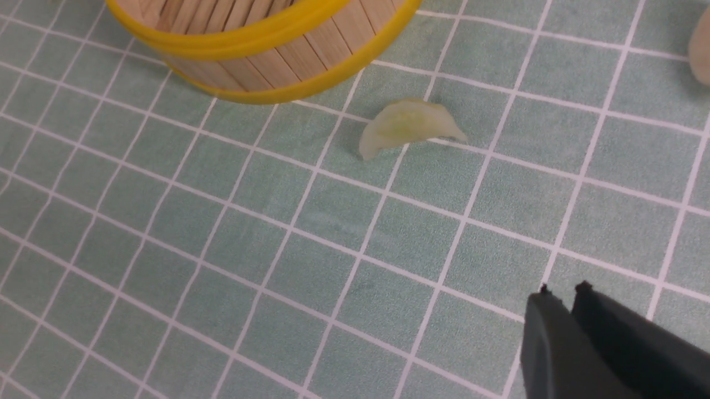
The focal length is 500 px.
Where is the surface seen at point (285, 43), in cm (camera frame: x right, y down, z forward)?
(-4.5, -9.3, 28.2)

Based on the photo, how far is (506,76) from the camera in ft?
0.96

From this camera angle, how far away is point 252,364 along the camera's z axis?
11.39 inches

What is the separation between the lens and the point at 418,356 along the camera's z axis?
0.863 ft

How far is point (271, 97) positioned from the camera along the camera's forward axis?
0.33 m

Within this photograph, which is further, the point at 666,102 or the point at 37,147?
the point at 37,147

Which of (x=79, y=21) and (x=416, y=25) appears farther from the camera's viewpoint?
(x=79, y=21)

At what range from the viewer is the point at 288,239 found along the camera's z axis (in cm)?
30.5

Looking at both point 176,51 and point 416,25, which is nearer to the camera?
point 176,51

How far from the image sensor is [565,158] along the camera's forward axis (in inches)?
10.65

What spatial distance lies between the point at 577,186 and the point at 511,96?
6.5cm

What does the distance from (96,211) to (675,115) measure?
1.200 feet

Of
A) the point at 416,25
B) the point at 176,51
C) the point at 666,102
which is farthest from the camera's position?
the point at 416,25

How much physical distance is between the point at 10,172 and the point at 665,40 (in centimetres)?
45.9

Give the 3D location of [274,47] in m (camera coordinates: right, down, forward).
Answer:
(-0.051, -0.091, 0.283)

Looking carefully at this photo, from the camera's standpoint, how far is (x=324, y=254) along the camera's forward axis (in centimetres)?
29.6

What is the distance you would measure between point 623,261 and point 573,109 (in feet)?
0.28

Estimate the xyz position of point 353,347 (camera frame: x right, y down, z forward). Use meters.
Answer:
(-0.007, 0.076, 0.275)

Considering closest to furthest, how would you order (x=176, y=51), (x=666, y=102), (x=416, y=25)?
1. (x=666, y=102)
2. (x=176, y=51)
3. (x=416, y=25)

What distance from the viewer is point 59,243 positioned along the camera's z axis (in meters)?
0.36

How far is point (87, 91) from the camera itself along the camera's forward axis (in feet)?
1.29

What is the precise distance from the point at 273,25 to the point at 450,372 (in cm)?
20.5

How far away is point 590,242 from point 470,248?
0.194ft
